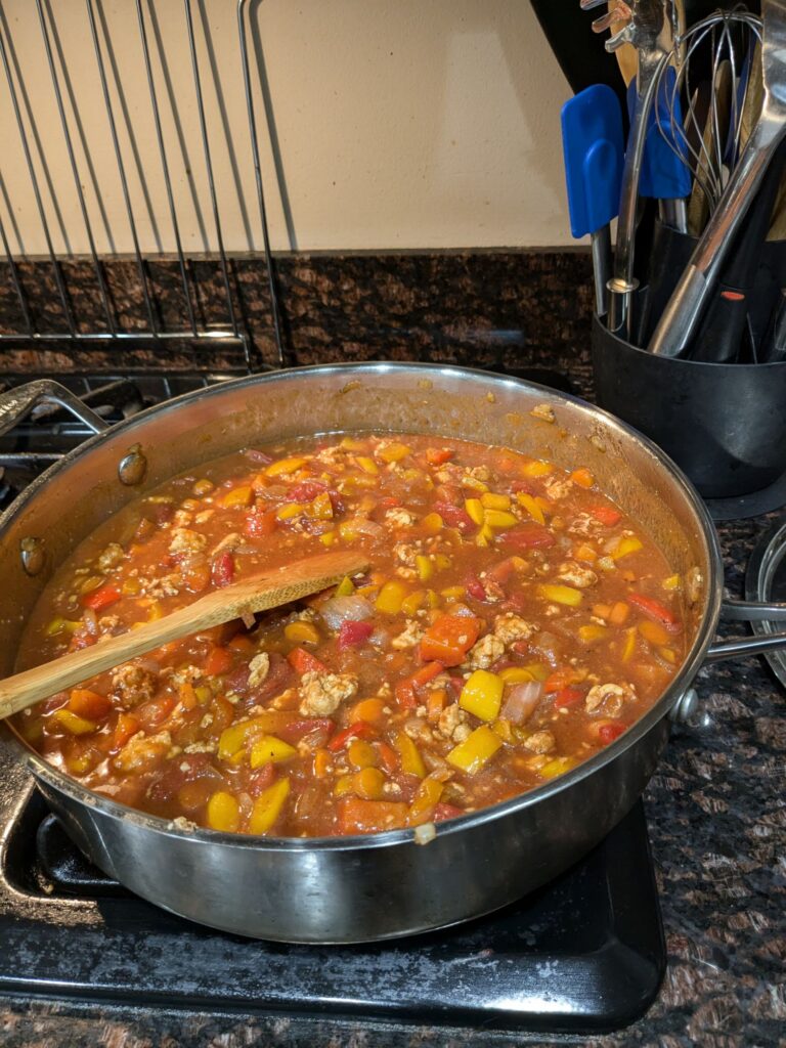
In camera coordinates, the blue silicone spatula at [594, 174] has a depth of 66.9 cm.
The camera is separated from the ground meat at [324, 692] by 58.5 cm.
Out of the diced tomato at [369, 816] and the wire whisk at [711, 95], the one further from the camera is the wire whisk.
The distance between the lens and the point at [424, 798] is 53.9 cm.
Between the blue silicone spatula at [594, 174] and the ground meat at [324, 692], the distance is 30.9 cm.
Measured from the camera, the point at [439, 740] is 56.8 cm away.
